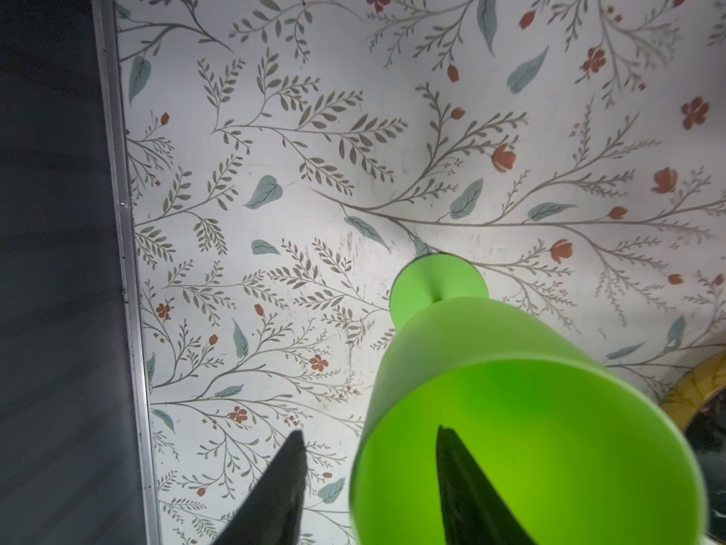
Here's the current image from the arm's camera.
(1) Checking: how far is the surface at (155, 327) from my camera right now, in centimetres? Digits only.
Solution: 26.8
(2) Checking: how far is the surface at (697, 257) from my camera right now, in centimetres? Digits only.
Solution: 20.4
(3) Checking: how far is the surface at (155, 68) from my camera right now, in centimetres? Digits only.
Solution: 22.4
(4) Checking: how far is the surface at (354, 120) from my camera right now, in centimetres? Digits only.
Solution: 21.4
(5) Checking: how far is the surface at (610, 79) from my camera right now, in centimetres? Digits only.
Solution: 19.0
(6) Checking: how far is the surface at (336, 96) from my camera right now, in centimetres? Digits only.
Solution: 21.3
